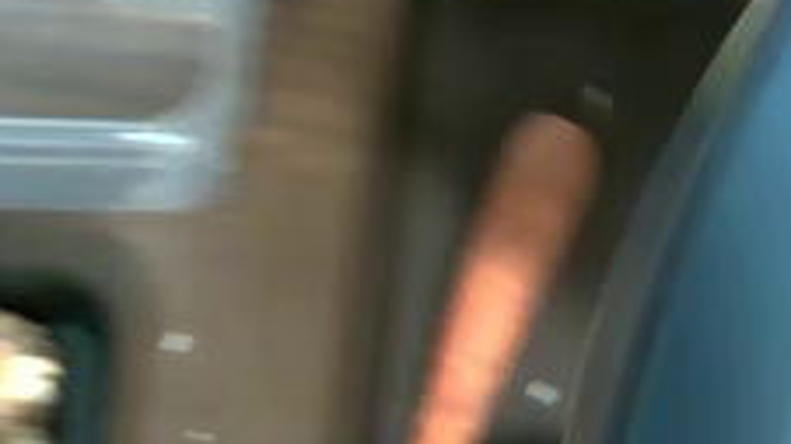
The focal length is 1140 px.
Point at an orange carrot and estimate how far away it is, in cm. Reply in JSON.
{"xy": [544, 166], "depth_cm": 38.8}
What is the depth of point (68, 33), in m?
0.397
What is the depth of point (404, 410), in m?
0.377
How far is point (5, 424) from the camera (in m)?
0.331
